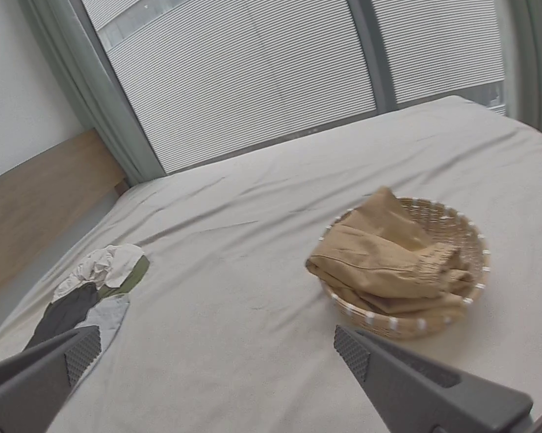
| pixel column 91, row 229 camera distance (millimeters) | 1085 |
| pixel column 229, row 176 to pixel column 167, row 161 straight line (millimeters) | 660 |
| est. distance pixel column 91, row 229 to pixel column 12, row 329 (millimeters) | 639 |
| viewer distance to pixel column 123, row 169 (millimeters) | 1453 |
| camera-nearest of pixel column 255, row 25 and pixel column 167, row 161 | pixel column 255, row 25 |
